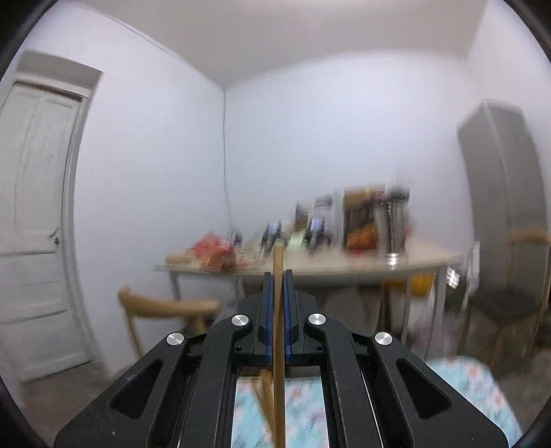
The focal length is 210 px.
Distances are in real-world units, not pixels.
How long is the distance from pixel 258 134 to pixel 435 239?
80.53 inches

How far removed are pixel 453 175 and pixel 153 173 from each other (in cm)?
256.7

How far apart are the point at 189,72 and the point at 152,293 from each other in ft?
7.21

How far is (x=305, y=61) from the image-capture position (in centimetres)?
188.7

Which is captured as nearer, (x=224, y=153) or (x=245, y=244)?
(x=245, y=244)

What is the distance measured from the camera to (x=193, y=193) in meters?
1.80

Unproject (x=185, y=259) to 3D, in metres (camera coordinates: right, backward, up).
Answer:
(-0.422, -0.851, -0.145)

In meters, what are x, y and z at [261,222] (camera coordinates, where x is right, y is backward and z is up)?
(-0.205, -2.119, 0.043)

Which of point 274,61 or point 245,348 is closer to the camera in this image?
point 245,348

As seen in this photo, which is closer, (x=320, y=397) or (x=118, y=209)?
(x=320, y=397)

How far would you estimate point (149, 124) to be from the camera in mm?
1309

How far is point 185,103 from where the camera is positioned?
1.68 meters

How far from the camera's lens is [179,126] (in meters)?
1.63

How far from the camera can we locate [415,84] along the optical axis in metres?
1.47

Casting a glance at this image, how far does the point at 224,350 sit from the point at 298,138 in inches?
82.99

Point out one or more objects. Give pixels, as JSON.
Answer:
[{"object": "grey cabinet", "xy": [499, 179]}, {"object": "white door", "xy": [38, 224]}, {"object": "chopstick", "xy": [280, 379]}]

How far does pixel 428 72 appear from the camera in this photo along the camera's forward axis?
1392 millimetres
